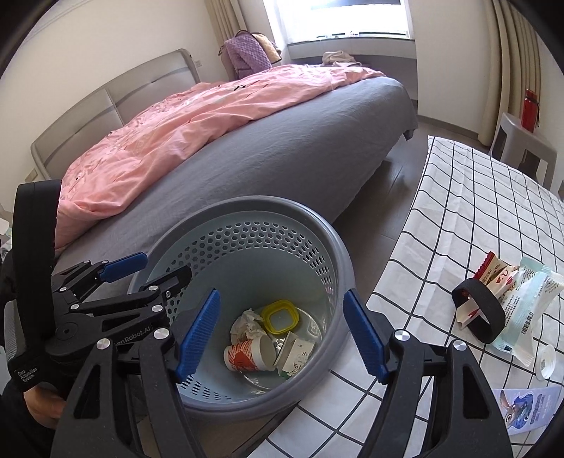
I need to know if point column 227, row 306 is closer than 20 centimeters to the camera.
no

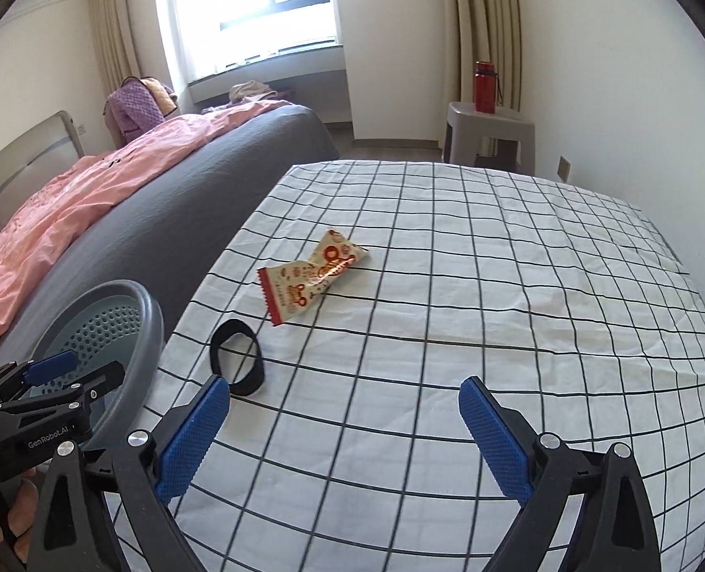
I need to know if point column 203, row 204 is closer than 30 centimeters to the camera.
no

